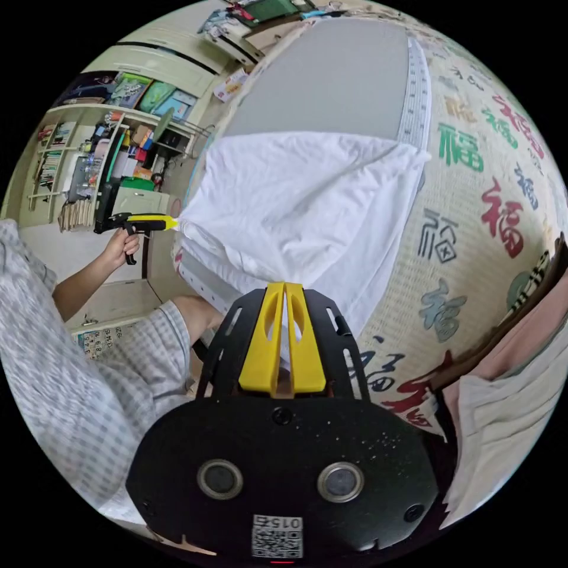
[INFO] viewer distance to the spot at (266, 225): 34.5 centimetres
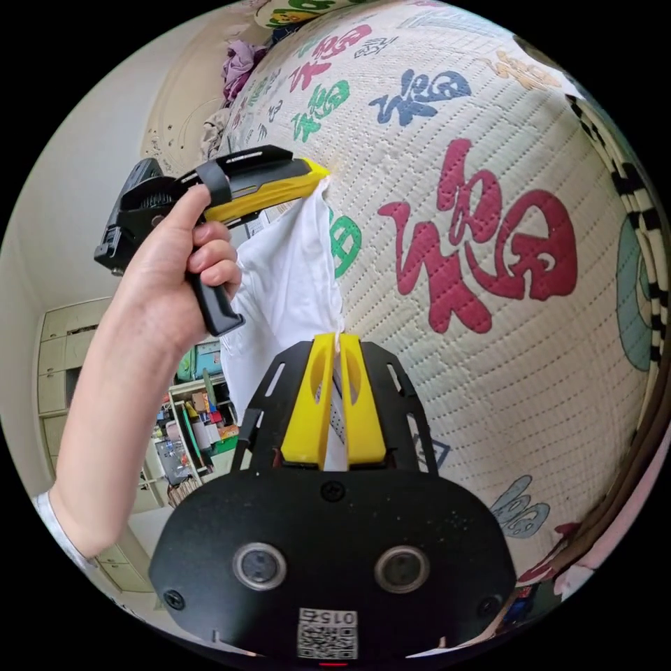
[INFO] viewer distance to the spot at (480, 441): 12.3 centimetres
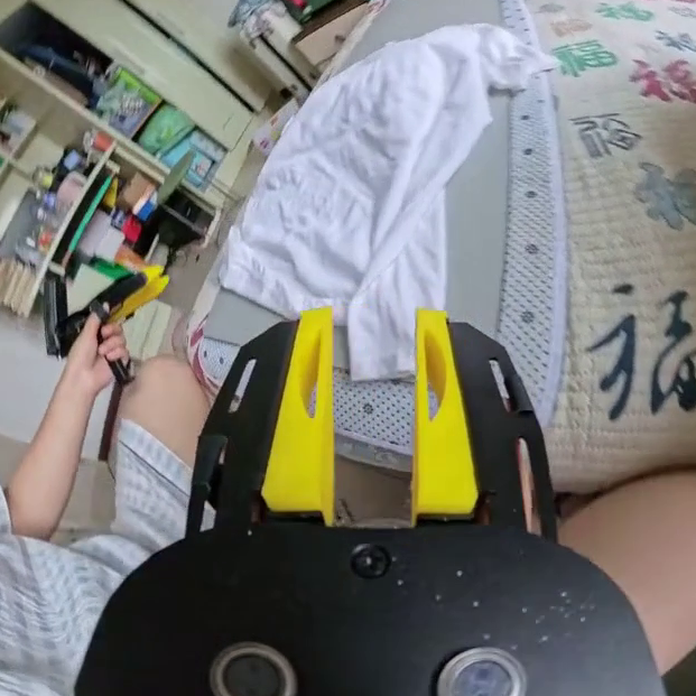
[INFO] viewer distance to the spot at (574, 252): 26.8 centimetres
